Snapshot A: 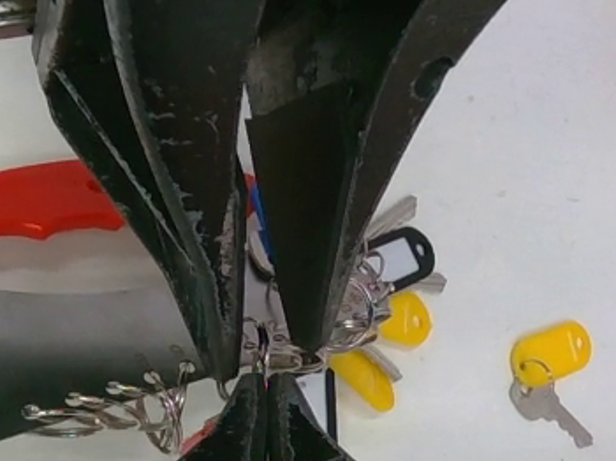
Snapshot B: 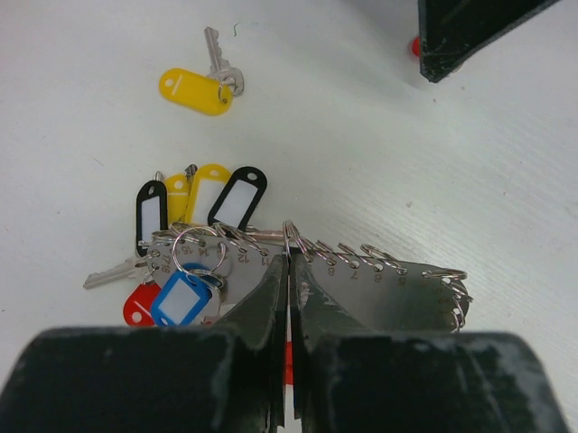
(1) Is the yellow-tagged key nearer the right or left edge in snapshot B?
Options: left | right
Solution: left
